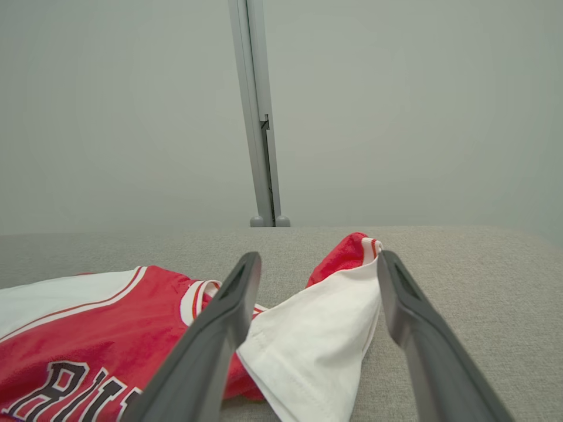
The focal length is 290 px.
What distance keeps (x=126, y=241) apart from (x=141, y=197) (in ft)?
1.409

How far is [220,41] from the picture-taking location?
68.2 cm

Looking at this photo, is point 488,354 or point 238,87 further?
point 238,87

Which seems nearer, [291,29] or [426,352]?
[426,352]

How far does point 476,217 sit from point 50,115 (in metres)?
1.146

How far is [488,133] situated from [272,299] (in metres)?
0.692

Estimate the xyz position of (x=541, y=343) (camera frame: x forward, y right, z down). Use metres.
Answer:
(0.210, 0.221, 0.112)

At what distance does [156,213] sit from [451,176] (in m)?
0.815

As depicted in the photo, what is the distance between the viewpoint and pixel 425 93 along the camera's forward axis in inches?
25.69

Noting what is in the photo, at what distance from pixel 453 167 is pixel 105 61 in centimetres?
87.4

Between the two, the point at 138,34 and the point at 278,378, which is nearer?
the point at 278,378

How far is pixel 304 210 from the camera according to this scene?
80.7 cm

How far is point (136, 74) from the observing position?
73.0 centimetres

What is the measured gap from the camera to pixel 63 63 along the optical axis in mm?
740

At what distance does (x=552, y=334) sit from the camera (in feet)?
0.714

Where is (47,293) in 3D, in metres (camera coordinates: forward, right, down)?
(0.291, -0.225, 0.080)

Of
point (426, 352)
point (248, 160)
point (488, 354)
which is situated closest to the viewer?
point (426, 352)

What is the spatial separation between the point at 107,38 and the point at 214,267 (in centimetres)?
65.1

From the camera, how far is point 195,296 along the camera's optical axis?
275 mm

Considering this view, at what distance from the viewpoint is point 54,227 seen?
927mm

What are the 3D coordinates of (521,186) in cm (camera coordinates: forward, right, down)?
(69.1, 62.7, -6.9)

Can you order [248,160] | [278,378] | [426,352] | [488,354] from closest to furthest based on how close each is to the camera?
[426,352] → [278,378] → [488,354] → [248,160]

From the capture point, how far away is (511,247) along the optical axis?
0.363 metres
